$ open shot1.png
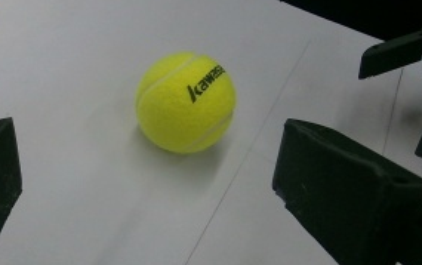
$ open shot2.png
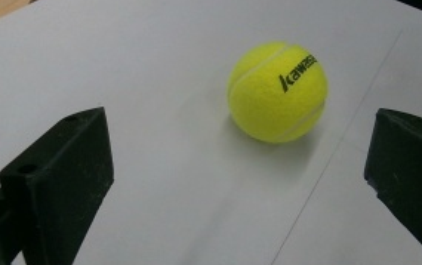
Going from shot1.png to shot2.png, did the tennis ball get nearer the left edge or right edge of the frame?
Right edge
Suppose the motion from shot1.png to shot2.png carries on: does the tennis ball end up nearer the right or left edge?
Right
